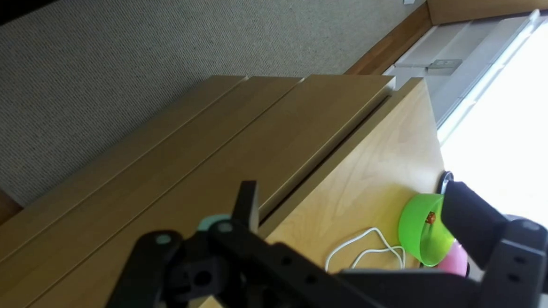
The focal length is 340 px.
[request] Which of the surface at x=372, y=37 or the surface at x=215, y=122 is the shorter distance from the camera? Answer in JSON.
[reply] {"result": "surface at x=215, y=122"}
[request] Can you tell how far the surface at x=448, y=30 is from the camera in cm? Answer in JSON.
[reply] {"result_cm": 169.1}
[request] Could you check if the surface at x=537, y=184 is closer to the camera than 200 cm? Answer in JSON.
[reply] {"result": true}
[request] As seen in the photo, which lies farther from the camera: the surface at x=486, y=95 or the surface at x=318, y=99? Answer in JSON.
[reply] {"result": "surface at x=486, y=95"}
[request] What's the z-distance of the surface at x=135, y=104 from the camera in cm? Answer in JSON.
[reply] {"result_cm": 100.3}
